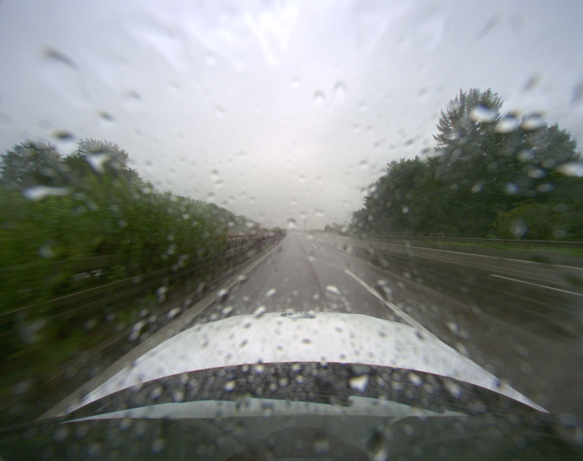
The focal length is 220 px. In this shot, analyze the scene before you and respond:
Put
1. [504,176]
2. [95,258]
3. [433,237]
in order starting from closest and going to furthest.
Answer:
[95,258] < [433,237] < [504,176]

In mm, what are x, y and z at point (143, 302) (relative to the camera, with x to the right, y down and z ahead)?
(-2898, 1374, 4147)

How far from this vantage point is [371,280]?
6.57 meters

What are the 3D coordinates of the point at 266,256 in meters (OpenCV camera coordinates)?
(-1.78, 1.66, 13.46)

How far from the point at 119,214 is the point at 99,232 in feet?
1.31

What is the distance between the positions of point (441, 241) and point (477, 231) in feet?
21.8

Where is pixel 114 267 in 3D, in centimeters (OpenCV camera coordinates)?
(-314, 66, 378)

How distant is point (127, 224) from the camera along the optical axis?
393 cm

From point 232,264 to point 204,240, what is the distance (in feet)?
11.5

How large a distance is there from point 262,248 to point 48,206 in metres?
12.8

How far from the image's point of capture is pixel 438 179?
1267 inches

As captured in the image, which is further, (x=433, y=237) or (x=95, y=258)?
(x=433, y=237)

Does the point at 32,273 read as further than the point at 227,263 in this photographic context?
No

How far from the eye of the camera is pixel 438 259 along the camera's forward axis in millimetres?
10983

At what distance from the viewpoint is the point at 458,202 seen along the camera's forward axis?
83.0 feet

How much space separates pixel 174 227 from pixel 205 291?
79.3 inches

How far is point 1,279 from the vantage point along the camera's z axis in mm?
2043

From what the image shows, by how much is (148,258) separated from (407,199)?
41.9 meters

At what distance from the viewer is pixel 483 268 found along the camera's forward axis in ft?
27.4

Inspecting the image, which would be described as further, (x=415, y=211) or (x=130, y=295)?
(x=415, y=211)

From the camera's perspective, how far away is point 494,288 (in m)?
5.37

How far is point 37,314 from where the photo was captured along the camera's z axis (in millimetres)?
2186

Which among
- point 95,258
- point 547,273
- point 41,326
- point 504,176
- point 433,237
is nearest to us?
point 41,326
